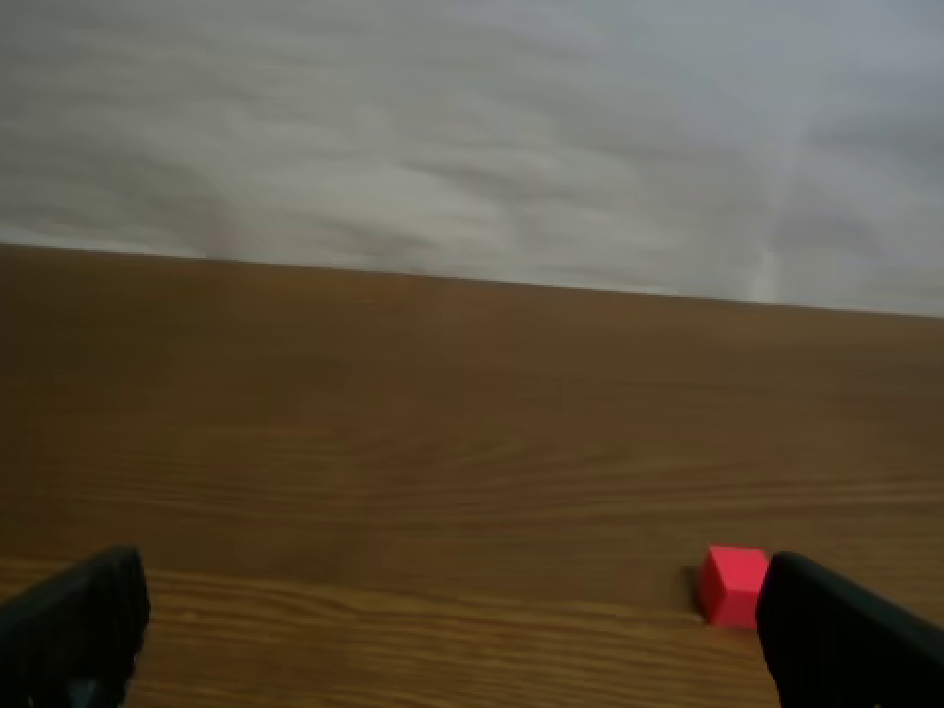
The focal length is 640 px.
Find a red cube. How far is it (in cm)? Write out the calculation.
Pixel: (736, 567)
Opposite edges: (728, 625), (737, 547)
Size in the image = √((737 - 728)² + (625 - 547)²) = 79 px
Physical size ≈ 3.7 cm
Distance = focal length × physical size / size in the image = 640 × 3.7 / 79 = 30.0 cm
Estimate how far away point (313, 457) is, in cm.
39.8
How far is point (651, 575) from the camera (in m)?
0.327
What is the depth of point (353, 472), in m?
0.386
